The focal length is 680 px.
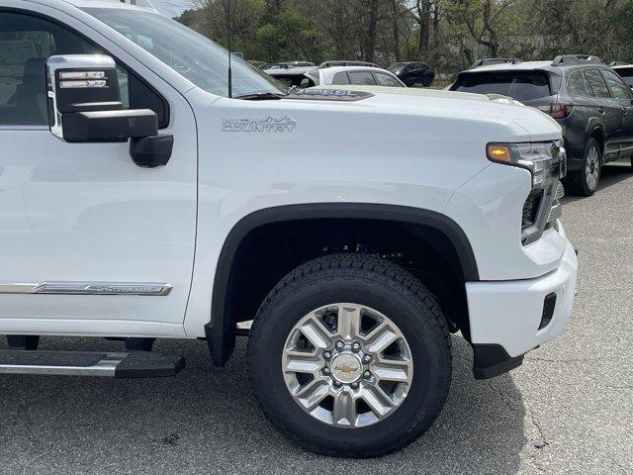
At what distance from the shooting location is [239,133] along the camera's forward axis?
287 centimetres

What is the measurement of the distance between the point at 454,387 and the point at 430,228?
49.8 inches

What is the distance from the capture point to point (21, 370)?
3.07 m

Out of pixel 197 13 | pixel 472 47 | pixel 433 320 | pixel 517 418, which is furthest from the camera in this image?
pixel 472 47

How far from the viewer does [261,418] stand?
3.49 meters

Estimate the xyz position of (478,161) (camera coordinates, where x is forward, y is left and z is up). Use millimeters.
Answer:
(2775, -657, 308)

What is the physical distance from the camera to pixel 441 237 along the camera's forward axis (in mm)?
2951

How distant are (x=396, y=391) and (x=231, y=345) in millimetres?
797

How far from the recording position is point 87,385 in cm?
389

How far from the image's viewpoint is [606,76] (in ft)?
32.9

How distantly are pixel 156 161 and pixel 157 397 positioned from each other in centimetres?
150

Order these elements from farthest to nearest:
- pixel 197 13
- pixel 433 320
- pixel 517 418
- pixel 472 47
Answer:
pixel 472 47, pixel 197 13, pixel 517 418, pixel 433 320

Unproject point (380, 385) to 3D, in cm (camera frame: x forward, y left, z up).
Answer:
(302, -28, -65)

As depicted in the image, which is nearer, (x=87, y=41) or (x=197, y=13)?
(x=87, y=41)

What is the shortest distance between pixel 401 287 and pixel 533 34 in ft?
98.6

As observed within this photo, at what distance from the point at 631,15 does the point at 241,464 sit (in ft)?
98.0

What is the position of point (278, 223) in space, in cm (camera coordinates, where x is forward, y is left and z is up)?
(301, 17, 6)

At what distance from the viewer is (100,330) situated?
307 centimetres

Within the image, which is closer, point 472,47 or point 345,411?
point 345,411

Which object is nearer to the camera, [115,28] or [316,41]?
[115,28]

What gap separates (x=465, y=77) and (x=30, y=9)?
23.3 ft

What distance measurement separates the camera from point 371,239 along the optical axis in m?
3.26

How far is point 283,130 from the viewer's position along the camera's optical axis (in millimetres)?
2848
